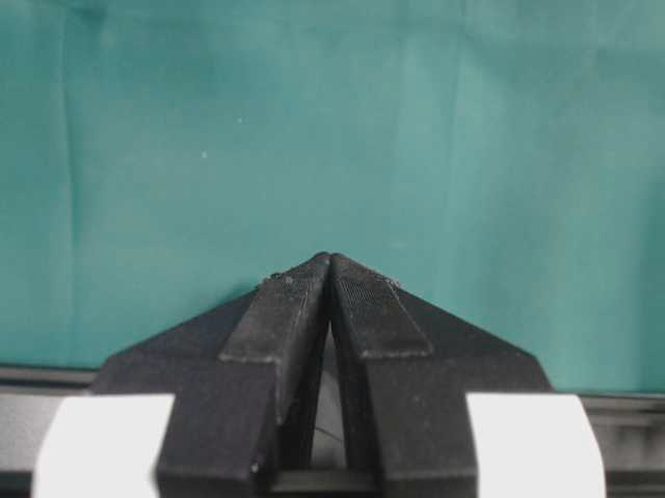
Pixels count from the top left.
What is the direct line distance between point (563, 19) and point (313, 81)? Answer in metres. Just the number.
0.165
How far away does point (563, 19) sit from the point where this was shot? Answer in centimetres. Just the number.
42.2
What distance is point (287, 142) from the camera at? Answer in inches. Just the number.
17.0
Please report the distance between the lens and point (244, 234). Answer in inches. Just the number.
17.5
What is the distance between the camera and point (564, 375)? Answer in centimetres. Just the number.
47.4
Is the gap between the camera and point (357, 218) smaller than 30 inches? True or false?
True.
